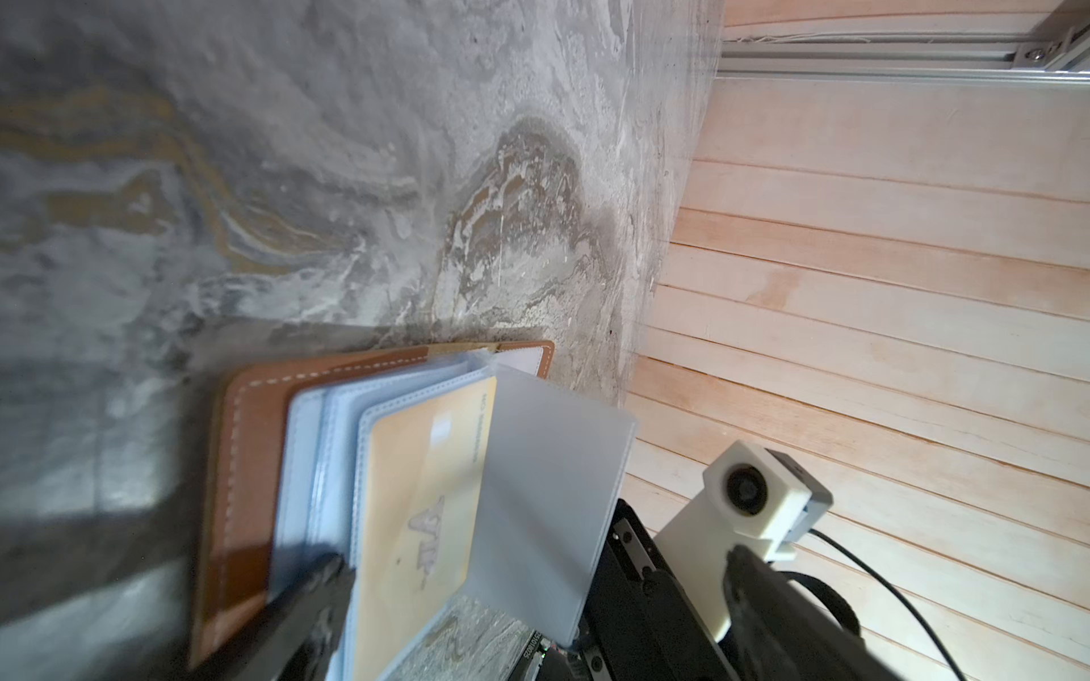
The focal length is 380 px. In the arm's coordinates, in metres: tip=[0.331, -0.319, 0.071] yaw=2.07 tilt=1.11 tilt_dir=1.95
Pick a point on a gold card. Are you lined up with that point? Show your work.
Gold card: at (429, 443)
Spot straight below the gripper: (395, 501)
Offset right in the picture ≈ 0.016 m
Offset up in the picture ≈ 0.007 m
Picture right, in the arm's axes = (cos(yaw), sin(yaw)) = (cos(2.07), sin(2.07)) = (-0.479, 0.878)
Picture up, in the arm's axes = (-sin(yaw), cos(yaw)) = (-0.878, -0.479)
Move = offset right * picture right + offset up * picture up = 0.016 * (-0.479, 0.878) + 0.007 * (-0.878, -0.479) = (-0.014, 0.011) m
Target = tip + move = (0.331, -0.319) + (-0.014, 0.011) = (0.317, -0.308) m
Length of the move = sqrt((-0.014)^2 + 0.011^2) = 0.018 m
Lined up (within 0.02 m)? 0.018 < 0.02, so yes
